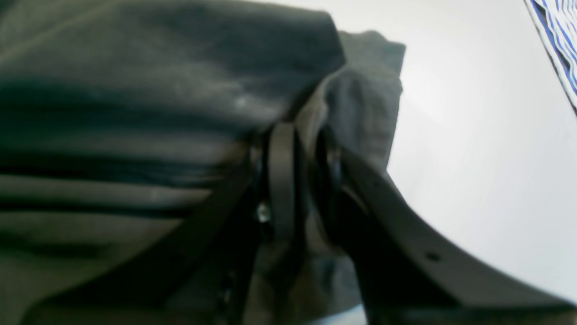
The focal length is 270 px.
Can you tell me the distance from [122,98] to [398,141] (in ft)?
0.47

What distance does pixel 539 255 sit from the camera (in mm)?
172

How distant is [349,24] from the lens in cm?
17.9

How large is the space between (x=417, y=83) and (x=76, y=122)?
18.8 centimetres

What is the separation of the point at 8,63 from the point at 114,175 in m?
0.05

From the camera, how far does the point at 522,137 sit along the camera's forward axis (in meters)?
0.20

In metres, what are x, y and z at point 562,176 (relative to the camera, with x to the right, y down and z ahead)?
(0.213, 0.011, 0.201)

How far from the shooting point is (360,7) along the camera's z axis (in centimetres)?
18.7

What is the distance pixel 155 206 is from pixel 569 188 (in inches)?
11.14

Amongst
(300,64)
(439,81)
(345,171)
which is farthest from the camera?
(439,81)

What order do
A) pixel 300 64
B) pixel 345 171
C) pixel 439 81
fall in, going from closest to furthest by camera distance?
pixel 345 171 < pixel 300 64 < pixel 439 81

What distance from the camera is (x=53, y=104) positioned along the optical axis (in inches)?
3.95

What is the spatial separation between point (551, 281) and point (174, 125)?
242 millimetres

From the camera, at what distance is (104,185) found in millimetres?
104

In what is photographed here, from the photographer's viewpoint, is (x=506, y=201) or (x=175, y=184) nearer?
(x=175, y=184)

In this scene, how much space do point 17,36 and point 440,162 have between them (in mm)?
212

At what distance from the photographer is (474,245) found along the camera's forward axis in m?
0.16

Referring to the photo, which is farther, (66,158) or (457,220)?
(457,220)

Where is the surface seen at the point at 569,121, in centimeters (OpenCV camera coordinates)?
(24.2, -3.5, 22.3)

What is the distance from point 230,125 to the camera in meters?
0.12

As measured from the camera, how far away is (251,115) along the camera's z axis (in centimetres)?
12.0

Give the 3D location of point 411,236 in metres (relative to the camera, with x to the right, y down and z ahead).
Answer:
(0.029, 0.017, 0.062)
